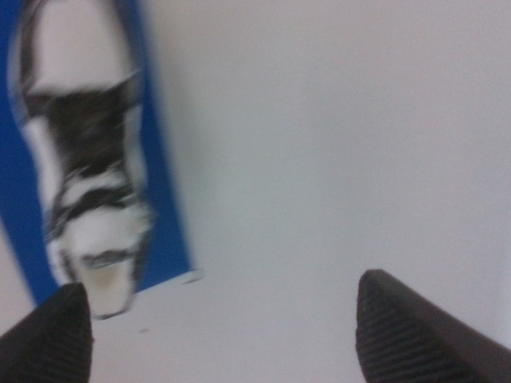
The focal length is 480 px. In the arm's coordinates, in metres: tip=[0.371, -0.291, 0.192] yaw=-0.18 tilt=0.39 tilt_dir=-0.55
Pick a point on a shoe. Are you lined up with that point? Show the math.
Shoe: at (87, 160)
Spot straight below the gripper: (122, 137)
Gap right in the image ~ -0.017 m
Gap up in the image ~ -0.007 m
Image right, in the arm's axes = (cos(yaw), sin(yaw)) = (cos(-0.18), sin(-0.18)) = (0.984, -0.179)
Image up, in the arm's axes = (-sin(yaw), cos(yaw)) = (0.179, 0.984)
Move = gap right * image right + gap up * image up = -0.017 * (0.984, -0.179) + (-0.007) * (0.179, 0.984) = (-0.018, -0.004) m
Target = tip + move = (0.371, -0.291) + (-0.018, -0.004) = (0.353, -0.295) m
Length of the move = sqrt((-0.018)**2 + (-0.004)**2) = 0.018 m
Lined up (within 0.02 m)? 0.018 < 0.02, so yes
